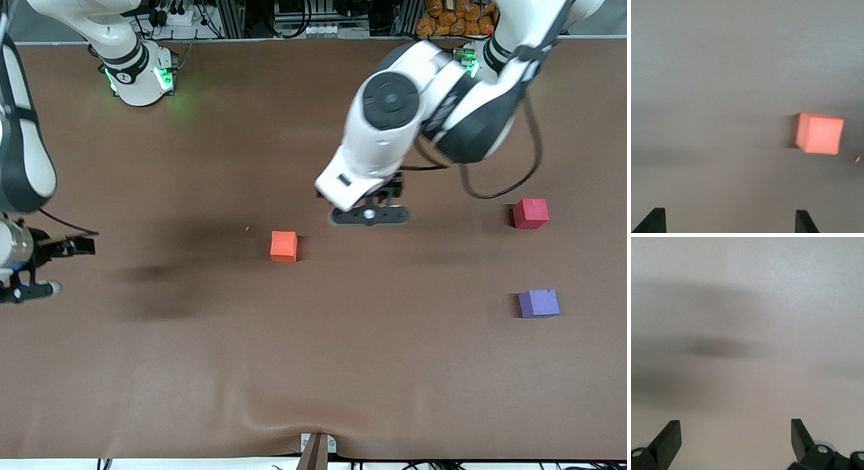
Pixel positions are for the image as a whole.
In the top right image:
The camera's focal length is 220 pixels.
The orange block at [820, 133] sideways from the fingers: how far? Roughly 13.9 centimetres to the right.
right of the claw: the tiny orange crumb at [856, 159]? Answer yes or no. Yes
